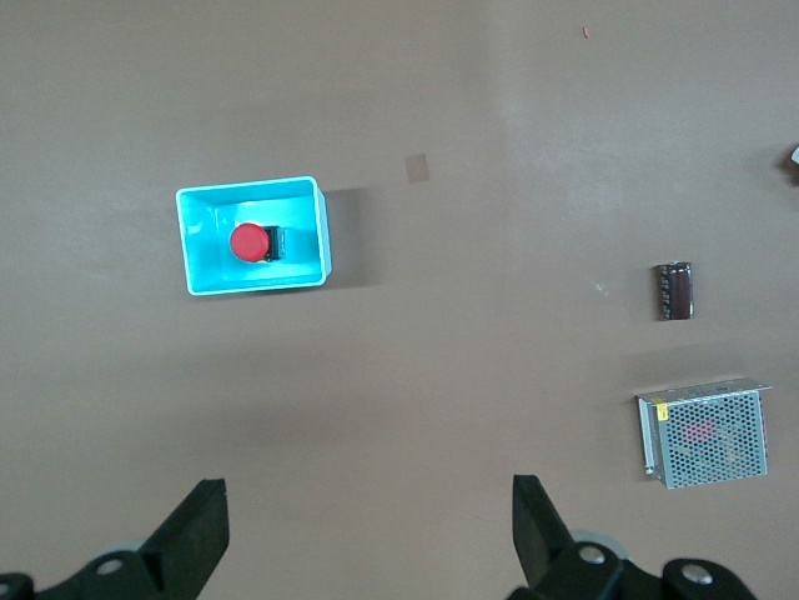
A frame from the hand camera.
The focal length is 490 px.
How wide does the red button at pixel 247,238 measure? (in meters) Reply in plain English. About 0.038 m across.
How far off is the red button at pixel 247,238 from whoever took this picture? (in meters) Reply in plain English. The depth is 0.476 m.
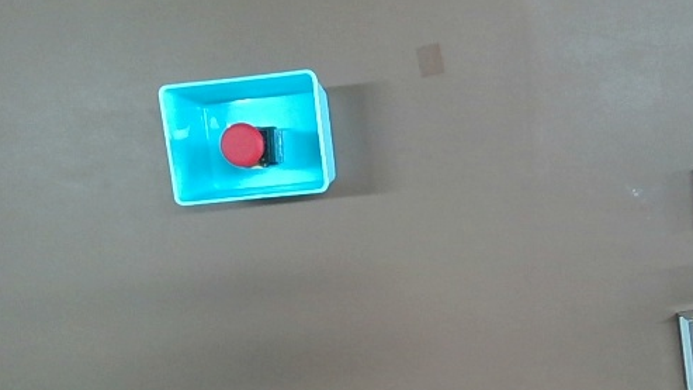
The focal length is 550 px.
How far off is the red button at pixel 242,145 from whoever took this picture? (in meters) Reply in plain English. The depth is 0.478 m.
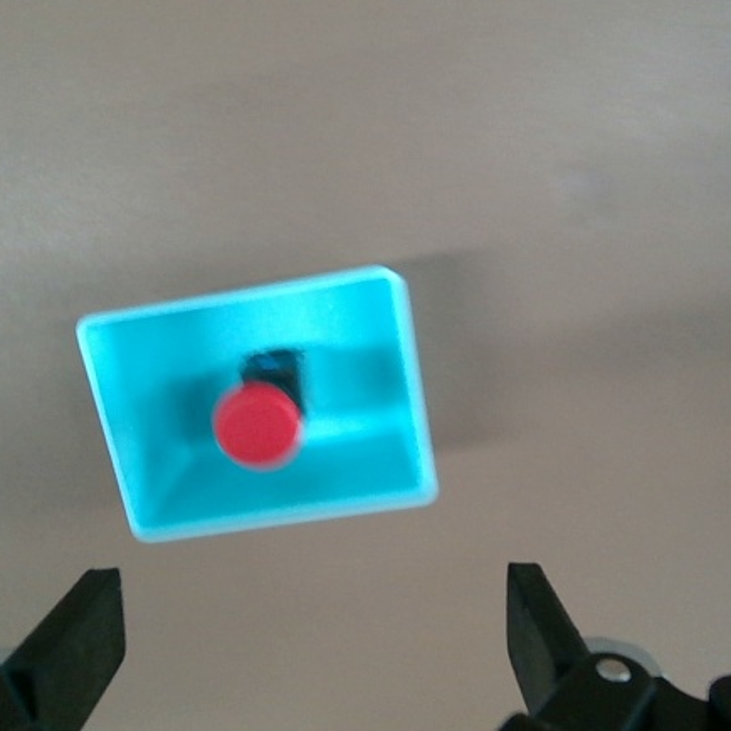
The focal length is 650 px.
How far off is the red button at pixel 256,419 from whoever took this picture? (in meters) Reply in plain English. The depth is 0.283 m.
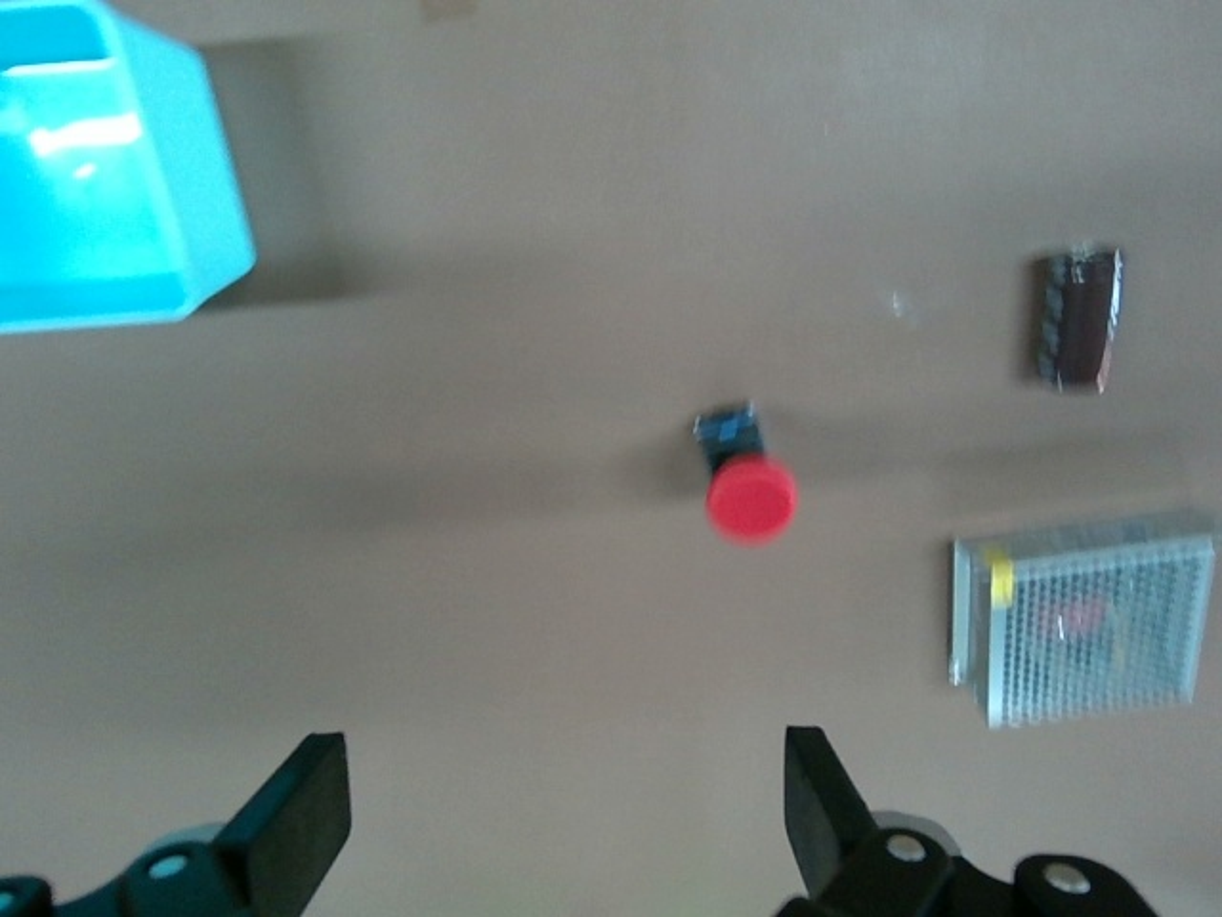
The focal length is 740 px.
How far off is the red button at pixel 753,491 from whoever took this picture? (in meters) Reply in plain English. The depth is 0.309 m.
